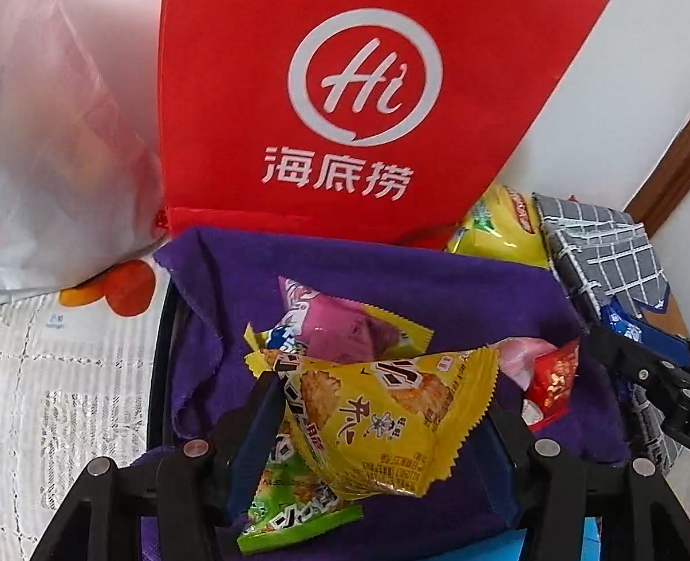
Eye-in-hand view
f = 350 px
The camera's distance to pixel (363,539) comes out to 5.9 inches.
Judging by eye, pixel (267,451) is 3.6 inches from the camera.
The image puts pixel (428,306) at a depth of 11.0 inches.
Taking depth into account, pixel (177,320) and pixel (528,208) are 14.3 inches apart.
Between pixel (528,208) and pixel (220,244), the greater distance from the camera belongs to pixel (528,208).
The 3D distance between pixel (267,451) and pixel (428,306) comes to 8.2 inches.
